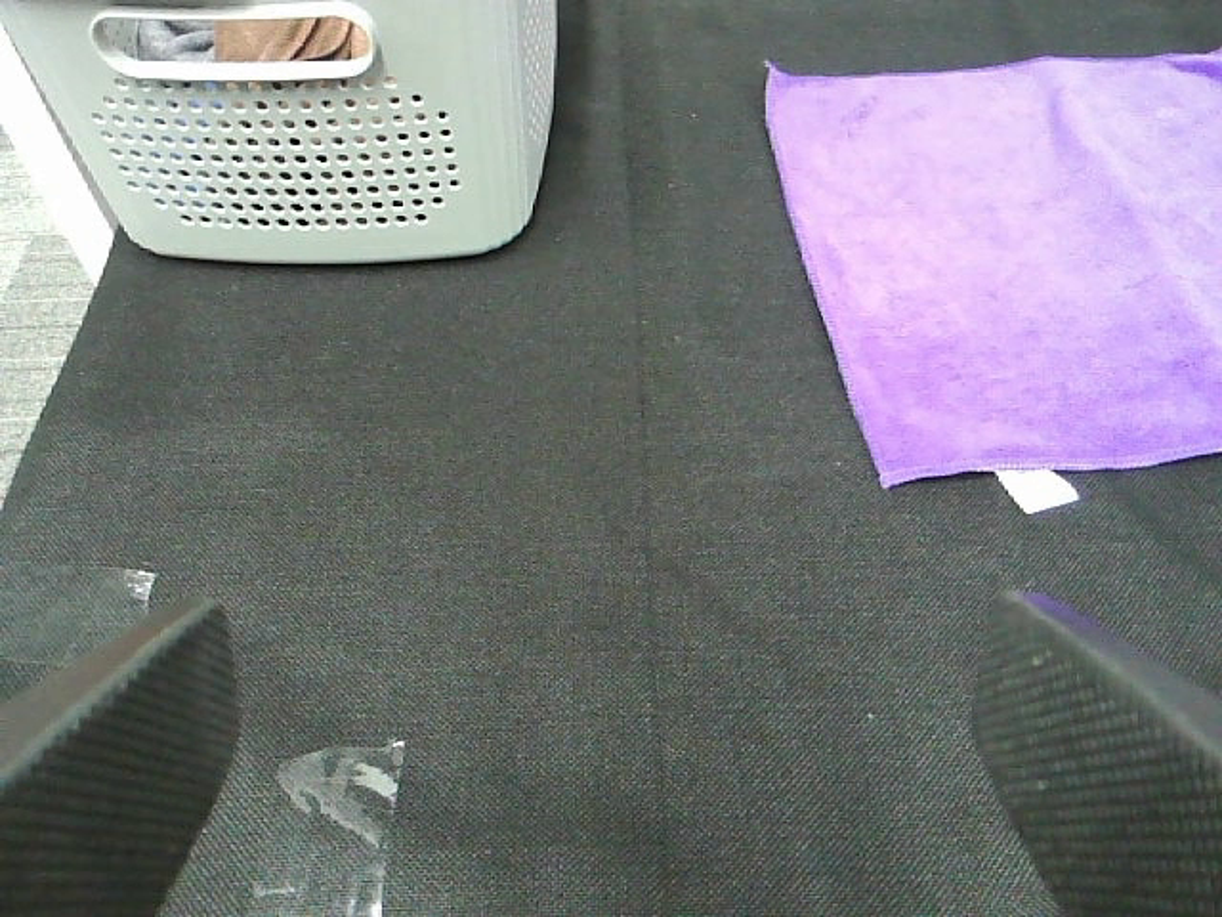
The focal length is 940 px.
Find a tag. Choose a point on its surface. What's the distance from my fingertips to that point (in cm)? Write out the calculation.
Where the fingertips would meet: at (606, 664), depth ≈ 12.1 cm
Tag: at (1041, 491), depth ≈ 37.5 cm
Forward = object depth - fingertip depth = 37.5 - 12.1 = 25.4 cm
Right of the fingertips ≈ 17.1 cm
Down from the fingertips ≈ -0.2 cm
Distance = √(forward² + right² + down²) = √(25.4² + 17.1² + (-0.2)²) = 30.6 cm
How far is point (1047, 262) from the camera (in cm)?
45.4
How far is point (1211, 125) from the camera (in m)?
0.52
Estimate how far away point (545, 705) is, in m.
0.32
